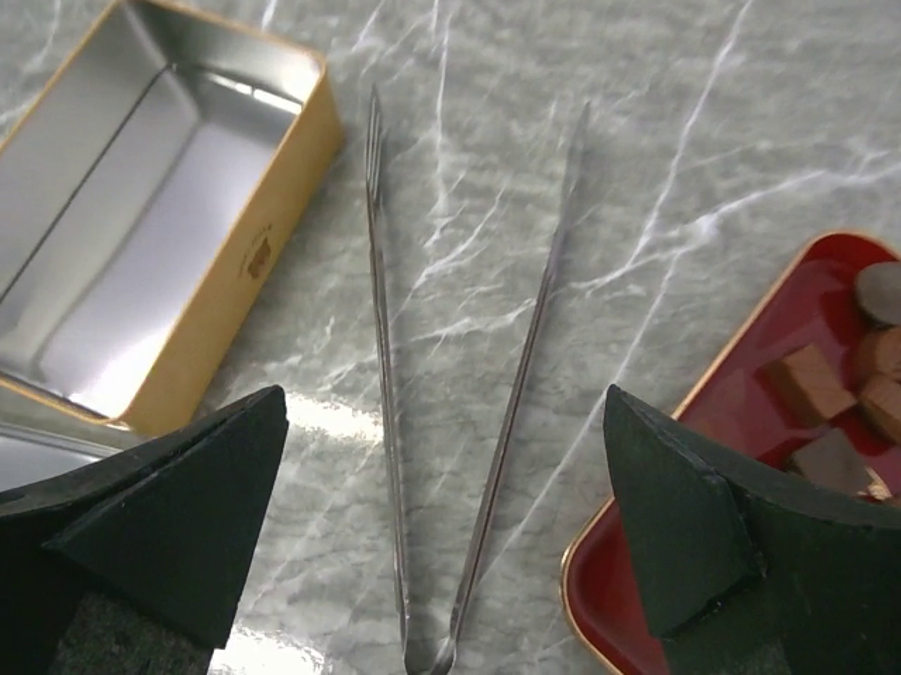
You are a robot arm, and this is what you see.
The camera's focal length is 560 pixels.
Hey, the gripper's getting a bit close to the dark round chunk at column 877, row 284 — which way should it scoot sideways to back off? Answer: left
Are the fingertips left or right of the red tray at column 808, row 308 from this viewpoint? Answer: left
